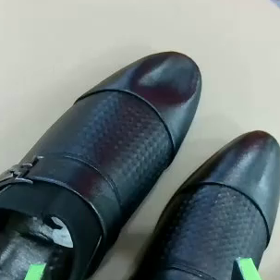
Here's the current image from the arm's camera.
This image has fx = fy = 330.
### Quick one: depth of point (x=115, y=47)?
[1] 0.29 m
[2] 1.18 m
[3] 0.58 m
[1]

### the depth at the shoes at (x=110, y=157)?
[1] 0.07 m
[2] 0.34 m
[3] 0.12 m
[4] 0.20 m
[4]

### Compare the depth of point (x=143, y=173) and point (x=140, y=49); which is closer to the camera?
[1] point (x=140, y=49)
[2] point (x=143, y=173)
[2]

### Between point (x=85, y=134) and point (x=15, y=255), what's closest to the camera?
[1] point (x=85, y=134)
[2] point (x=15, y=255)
[2]

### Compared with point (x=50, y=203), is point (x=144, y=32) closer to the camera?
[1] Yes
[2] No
[2]

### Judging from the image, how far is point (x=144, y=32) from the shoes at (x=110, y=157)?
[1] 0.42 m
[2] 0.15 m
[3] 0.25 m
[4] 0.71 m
[2]

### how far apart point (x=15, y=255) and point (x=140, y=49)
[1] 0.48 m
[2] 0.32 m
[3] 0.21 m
[3]

